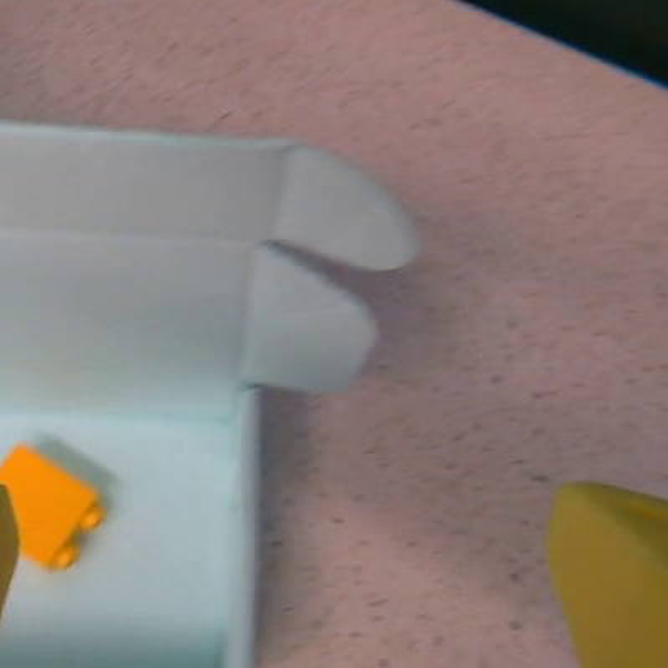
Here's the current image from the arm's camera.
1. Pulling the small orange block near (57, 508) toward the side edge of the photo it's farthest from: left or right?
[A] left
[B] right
B
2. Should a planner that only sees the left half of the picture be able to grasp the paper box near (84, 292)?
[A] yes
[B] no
A
